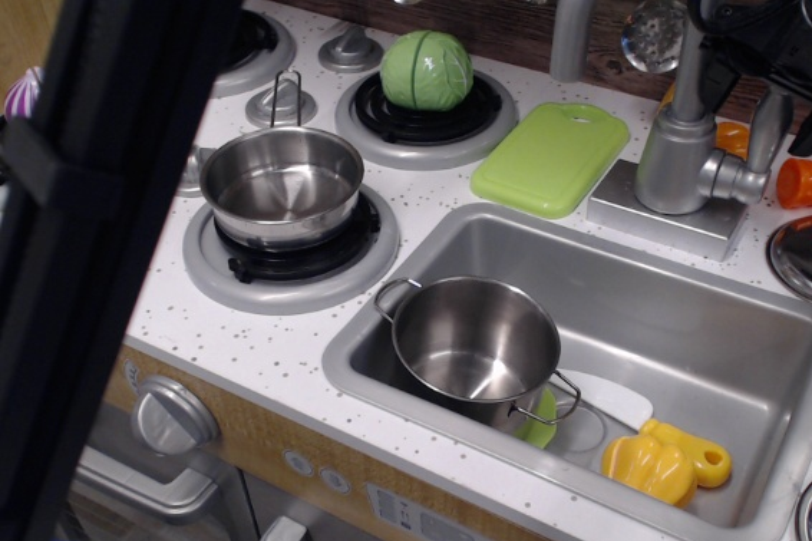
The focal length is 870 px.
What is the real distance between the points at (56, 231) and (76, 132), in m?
0.02
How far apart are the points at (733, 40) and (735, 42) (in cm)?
0.1
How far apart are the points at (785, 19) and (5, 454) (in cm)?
41.9
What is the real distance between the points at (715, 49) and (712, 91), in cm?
3.2
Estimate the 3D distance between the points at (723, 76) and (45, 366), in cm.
40.3
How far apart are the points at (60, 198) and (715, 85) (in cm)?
40.8
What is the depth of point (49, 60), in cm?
14.8
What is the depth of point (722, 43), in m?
0.46
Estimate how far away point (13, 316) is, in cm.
15.3
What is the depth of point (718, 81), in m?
0.47
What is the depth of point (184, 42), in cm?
14.5
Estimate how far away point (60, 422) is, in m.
0.17
